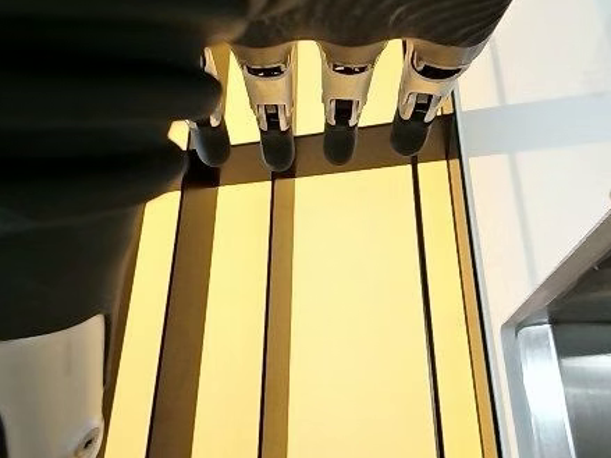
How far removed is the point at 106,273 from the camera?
0.203 feet

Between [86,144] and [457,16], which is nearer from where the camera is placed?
[86,144]

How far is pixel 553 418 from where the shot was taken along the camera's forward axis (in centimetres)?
34.4

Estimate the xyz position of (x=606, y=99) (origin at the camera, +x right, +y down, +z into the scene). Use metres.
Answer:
(0.157, -0.066, 0.251)

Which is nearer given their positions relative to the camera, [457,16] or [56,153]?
[56,153]

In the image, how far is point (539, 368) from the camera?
363 millimetres

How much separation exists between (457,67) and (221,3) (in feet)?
0.219

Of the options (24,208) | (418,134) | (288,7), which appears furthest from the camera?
(418,134)

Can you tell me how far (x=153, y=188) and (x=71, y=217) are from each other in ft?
0.042

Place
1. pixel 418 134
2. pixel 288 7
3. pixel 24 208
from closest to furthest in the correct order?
1. pixel 24 208
2. pixel 288 7
3. pixel 418 134

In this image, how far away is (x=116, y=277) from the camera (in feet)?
0.215

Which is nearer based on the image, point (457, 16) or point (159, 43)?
point (159, 43)

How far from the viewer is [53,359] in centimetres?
5.8

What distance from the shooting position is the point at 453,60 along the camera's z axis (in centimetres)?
10.2

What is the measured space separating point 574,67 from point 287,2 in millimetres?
281

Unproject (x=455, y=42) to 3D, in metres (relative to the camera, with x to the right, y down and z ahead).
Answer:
(0.029, -0.035, 0.091)

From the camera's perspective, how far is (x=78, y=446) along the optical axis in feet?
0.222

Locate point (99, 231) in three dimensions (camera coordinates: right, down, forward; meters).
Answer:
(-0.027, 0.000, 0.057)

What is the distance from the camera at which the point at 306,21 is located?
0.261 ft

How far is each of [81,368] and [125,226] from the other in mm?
23

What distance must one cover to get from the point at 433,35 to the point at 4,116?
72 millimetres

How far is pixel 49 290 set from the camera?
0.054m
